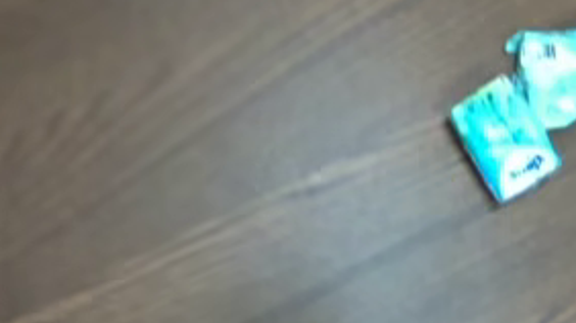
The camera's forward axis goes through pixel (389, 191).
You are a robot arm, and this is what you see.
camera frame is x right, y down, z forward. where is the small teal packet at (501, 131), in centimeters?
(7.9, -4.2, 46.3)

